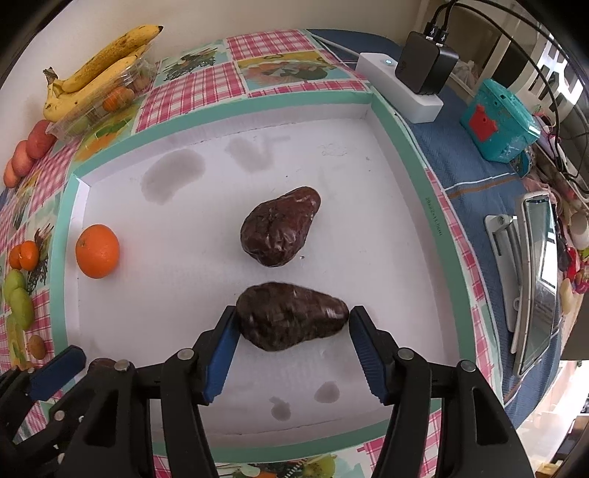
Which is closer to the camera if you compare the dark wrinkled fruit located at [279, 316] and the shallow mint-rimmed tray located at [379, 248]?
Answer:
dark wrinkled fruit
